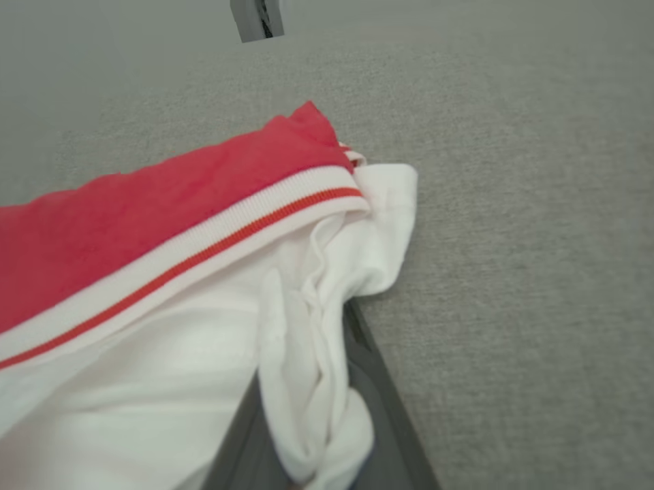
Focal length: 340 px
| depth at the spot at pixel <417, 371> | 9.0 centimetres |
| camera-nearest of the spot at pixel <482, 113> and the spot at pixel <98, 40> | The spot at pixel <482, 113> |
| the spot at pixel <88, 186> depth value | 13.3 centimetres |
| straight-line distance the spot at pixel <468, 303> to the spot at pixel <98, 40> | 61.0 centimetres |
